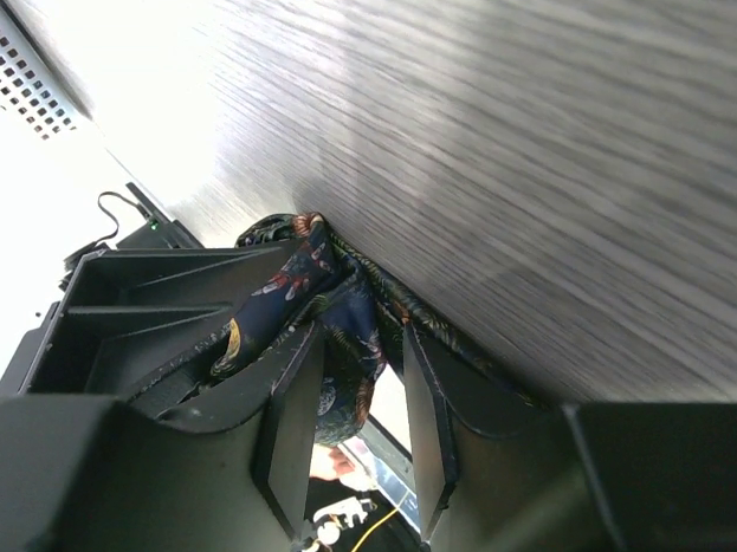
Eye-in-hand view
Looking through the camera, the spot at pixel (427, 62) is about 7.2 centimetres away.
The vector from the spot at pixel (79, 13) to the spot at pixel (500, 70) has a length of 24.4 centimetres.
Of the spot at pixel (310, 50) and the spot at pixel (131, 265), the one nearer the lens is the spot at pixel (310, 50).
